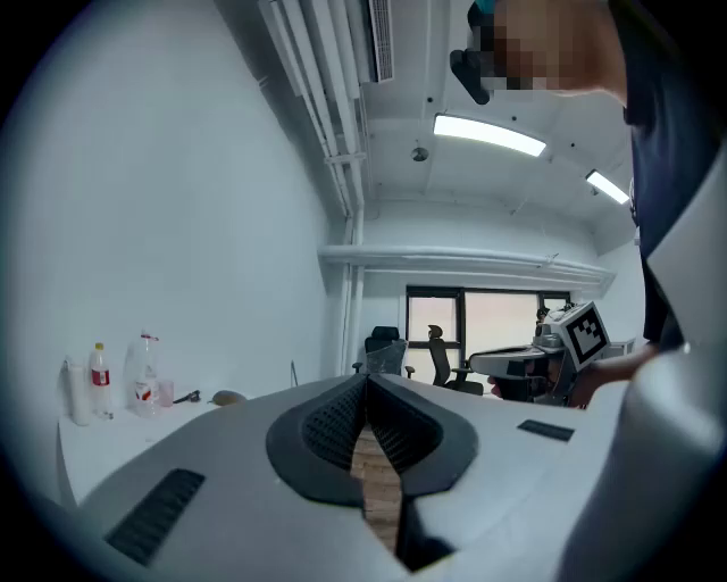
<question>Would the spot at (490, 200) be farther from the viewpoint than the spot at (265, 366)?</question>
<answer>yes</answer>
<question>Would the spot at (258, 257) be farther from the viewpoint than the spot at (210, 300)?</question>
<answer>yes</answer>
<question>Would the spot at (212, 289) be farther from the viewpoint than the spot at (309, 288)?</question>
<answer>no</answer>
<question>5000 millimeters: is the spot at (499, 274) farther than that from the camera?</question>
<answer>no</answer>
